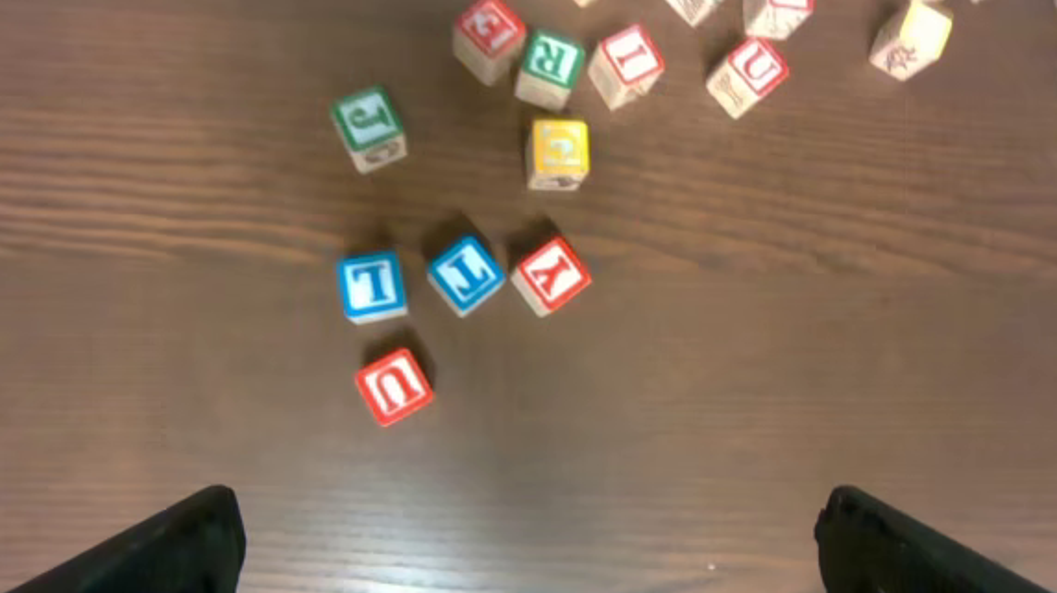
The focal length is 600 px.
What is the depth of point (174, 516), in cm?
8.1
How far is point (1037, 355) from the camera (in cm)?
39.4
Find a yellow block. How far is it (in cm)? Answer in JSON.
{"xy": [560, 133], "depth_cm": 33.2}
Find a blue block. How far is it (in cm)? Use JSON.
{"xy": [370, 272], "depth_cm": 30.9}
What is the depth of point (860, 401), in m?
0.372
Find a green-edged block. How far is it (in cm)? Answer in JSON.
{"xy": [555, 54], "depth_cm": 33.8}
